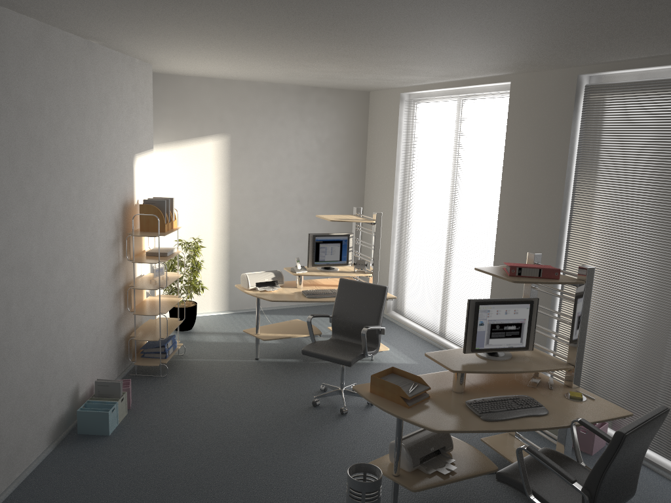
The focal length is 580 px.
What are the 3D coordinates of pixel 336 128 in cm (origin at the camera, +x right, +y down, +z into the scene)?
(1, -167, 788)

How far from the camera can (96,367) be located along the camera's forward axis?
4.99 metres

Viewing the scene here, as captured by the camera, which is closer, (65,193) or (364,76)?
(65,193)

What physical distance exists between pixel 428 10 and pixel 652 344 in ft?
10.0

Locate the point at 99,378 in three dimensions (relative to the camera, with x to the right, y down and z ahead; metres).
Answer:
(-2.06, 1.11, 5.07)

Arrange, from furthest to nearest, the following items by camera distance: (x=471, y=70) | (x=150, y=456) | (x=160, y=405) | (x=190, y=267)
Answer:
(x=190, y=267)
(x=471, y=70)
(x=160, y=405)
(x=150, y=456)

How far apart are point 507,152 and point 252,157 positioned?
3.30 meters

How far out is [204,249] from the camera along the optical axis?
7.42 meters

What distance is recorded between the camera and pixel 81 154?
453 cm

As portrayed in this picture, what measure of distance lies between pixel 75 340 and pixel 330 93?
4681 mm

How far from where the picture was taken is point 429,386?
385 centimetres

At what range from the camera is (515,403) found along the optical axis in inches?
141

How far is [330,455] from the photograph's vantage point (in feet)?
14.2

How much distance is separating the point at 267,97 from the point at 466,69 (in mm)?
2991

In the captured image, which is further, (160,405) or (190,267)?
(190,267)

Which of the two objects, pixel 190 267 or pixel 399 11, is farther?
pixel 190 267

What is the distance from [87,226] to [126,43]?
1.49 m

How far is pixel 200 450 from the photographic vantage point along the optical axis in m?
4.32

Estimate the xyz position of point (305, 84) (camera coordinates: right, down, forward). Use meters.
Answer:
(-0.38, -2.13, 7.41)

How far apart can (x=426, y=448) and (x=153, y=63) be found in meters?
4.56

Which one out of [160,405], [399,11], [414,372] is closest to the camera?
[399,11]

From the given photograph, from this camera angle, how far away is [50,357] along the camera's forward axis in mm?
4187

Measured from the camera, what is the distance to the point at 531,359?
3969mm
